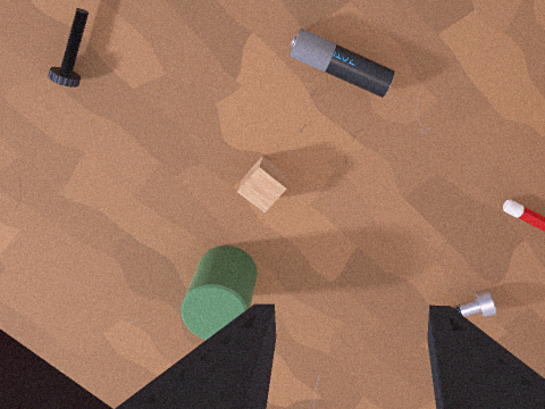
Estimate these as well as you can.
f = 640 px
In the tool frame, the up-or-down offset from the tool line to the battery is 0.01 m up.
Depth-wise, along the approach, the battery lies in front of the fingers by 0.20 m.
The Euclidean distance from the gripper fingertips to the cylinder is 0.20 m.
The forward offset of the bolt at [70, 52] from the gripper's fingertips along the tool axis is 0.20 m.
Relative to my fingers, the block at [263, 184] is on my left.
Along where the gripper points, the separation between its tips and the block at [263, 184] is 0.20 m.
The gap from the gripper tips to the bolt at [478, 305] is around 0.25 m.
Using the gripper's own axes, the move from the fingertips to the surface at [137, 64] is 0.11 m left, 0.01 m up and 0.21 m forward.
